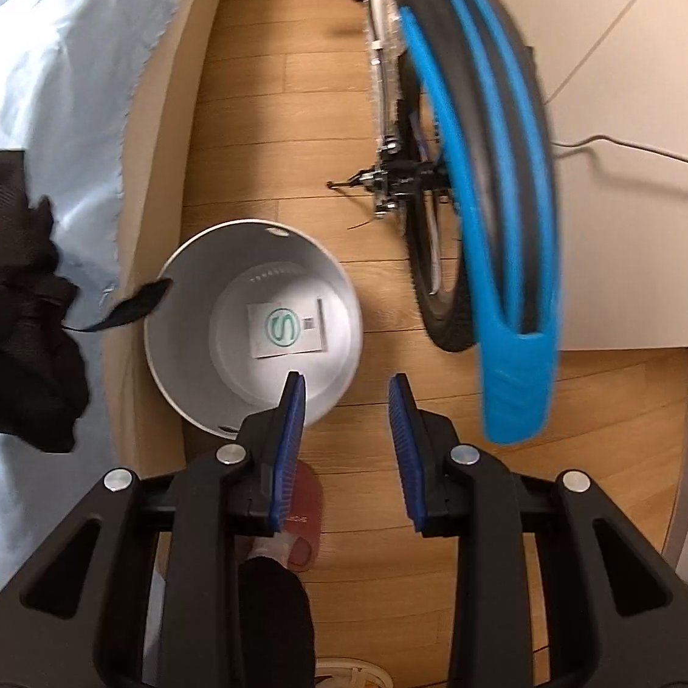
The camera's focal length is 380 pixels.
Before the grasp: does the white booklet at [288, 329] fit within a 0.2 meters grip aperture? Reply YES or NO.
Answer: YES
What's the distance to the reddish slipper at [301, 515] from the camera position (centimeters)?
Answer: 54.7 centimeters
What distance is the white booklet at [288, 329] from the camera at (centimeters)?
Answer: 58.7 centimeters
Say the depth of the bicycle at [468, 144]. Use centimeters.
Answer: 17.6 centimeters
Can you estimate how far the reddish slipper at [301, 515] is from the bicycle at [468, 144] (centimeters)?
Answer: 60.1 centimeters
